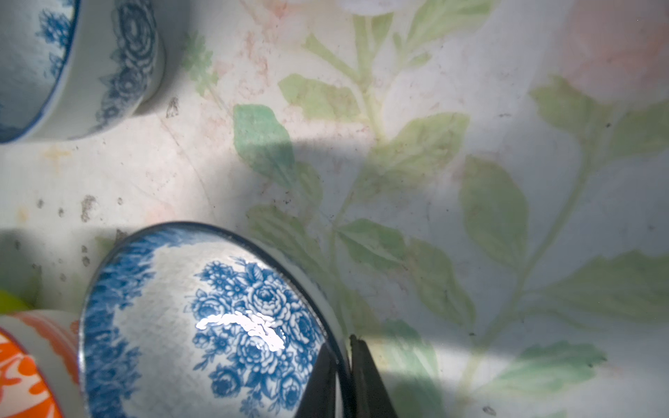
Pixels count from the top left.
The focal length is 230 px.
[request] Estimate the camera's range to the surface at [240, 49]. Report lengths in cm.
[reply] The depth is 13.1 cm.
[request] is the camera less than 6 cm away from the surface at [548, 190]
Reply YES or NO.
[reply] NO
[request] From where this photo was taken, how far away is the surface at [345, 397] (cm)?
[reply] 7.2 cm or so.
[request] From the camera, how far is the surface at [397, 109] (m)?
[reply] Somewhere near 0.113 m.
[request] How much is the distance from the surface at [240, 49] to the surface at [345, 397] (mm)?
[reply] roughly 160 mm
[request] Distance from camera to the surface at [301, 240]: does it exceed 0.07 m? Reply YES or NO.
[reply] YES
